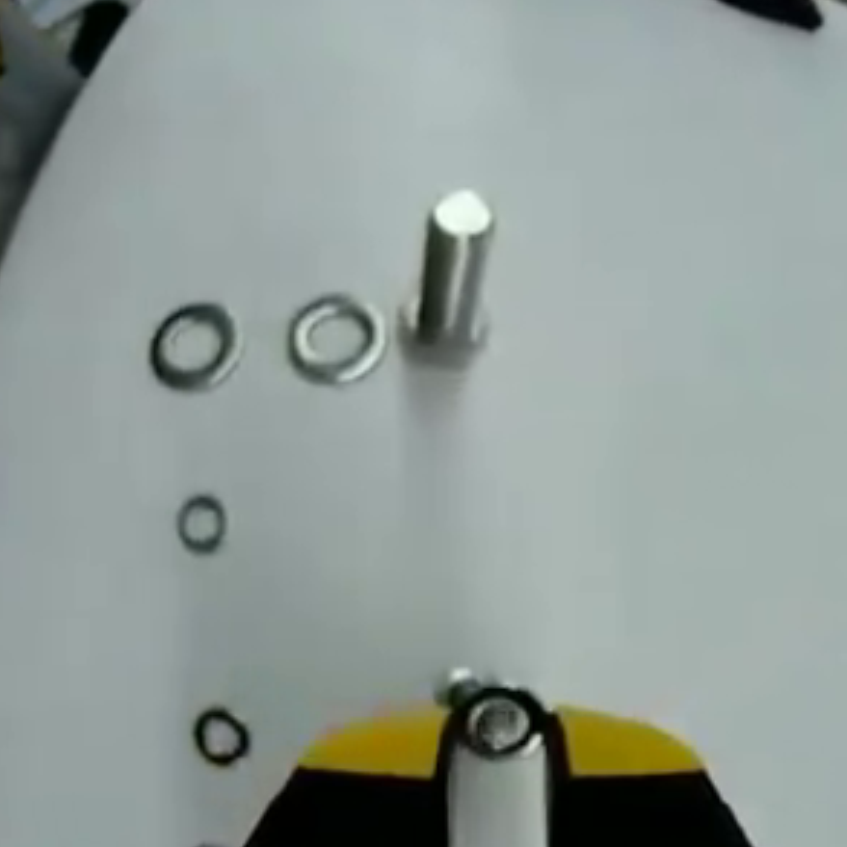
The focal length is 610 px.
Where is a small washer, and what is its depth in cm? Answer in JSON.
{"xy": [322, 368], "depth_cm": 21.1}
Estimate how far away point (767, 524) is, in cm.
21.5
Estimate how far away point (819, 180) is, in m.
0.297
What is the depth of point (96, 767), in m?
0.152
